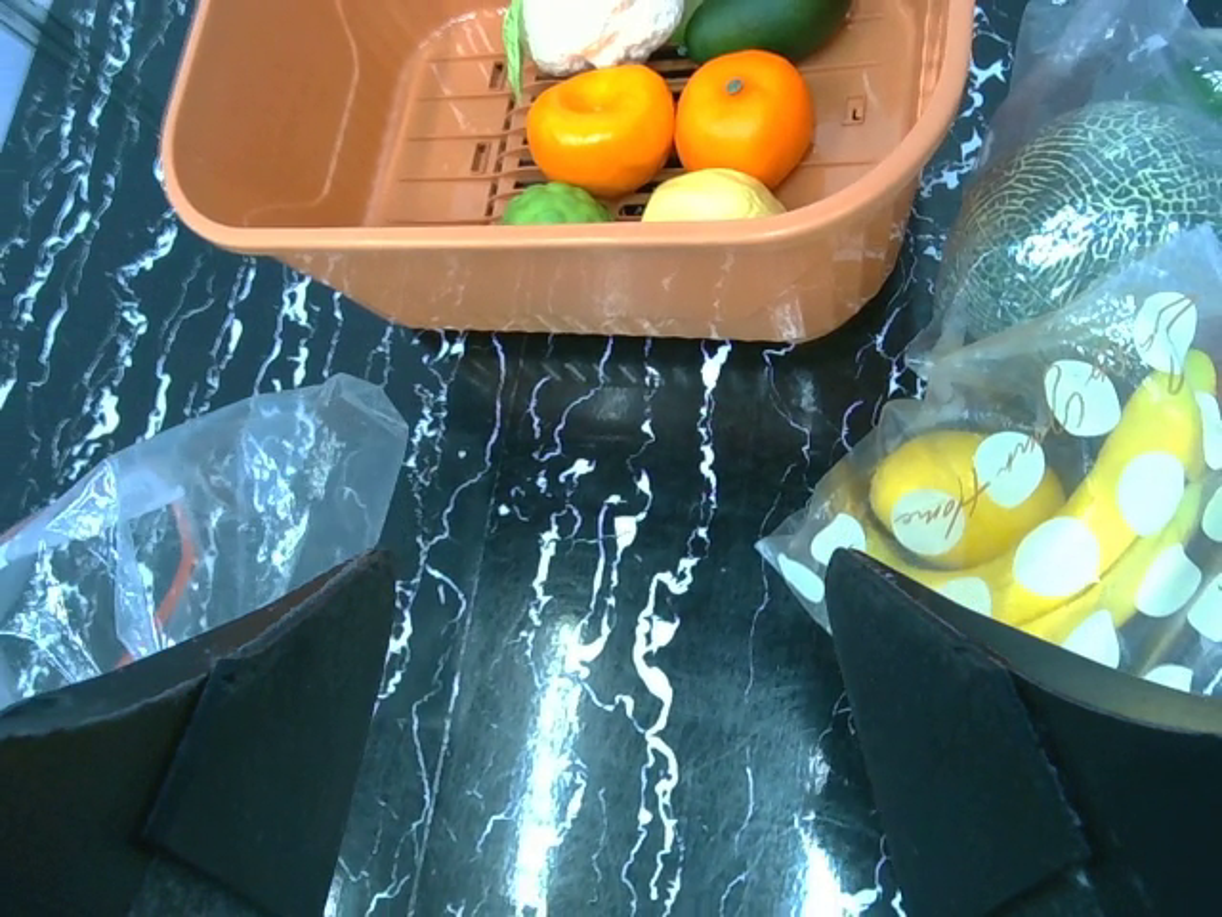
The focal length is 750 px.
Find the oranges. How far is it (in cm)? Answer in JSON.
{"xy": [602, 128], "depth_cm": 41.0}
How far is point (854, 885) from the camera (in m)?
0.364
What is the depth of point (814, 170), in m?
0.425
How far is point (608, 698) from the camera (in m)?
0.420
